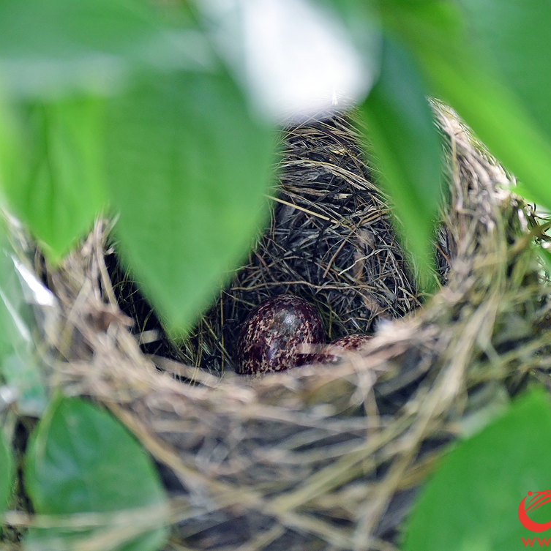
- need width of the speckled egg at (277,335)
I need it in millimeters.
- roughly 16 millimeters
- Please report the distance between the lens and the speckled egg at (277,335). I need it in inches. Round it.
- 6 inches, roughly.
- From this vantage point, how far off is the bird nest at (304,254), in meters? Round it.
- It's roughly 0.17 meters from the lens.
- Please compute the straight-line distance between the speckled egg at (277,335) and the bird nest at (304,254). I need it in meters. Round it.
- I get 0.03 meters.
